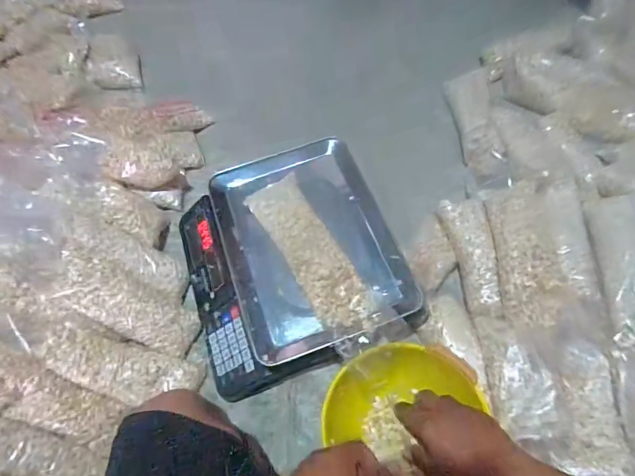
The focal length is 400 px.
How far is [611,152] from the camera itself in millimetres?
795

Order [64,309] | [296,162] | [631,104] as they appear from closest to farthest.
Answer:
1. [64,309]
2. [296,162]
3. [631,104]

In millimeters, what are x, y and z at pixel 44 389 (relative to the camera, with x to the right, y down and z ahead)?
(-371, 207, 547)

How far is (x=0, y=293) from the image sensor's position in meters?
0.563

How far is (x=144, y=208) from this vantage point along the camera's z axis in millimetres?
730

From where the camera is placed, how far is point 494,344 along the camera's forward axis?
0.569 m

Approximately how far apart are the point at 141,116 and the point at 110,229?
252 millimetres

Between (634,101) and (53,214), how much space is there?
1148 mm

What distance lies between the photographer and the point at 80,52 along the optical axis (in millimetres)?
946

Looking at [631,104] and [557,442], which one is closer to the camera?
[557,442]

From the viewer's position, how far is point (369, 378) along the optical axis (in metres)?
0.552

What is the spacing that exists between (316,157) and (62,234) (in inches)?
16.62

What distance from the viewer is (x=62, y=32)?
97.6 centimetres

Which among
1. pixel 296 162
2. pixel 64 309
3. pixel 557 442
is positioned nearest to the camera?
pixel 557 442

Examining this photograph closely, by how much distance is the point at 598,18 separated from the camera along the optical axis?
0.873m

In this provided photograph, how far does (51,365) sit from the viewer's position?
0.558 m

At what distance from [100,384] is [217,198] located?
32.3 centimetres

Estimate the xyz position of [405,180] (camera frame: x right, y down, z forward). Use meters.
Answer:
(0.195, -0.128, 0.893)

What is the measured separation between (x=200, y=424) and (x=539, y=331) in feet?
1.480

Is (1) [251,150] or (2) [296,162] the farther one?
(1) [251,150]

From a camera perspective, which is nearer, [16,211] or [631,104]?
[16,211]

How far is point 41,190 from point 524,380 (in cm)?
79.4

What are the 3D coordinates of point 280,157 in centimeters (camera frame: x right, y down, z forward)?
(-6.4, -14.1, 70.2)
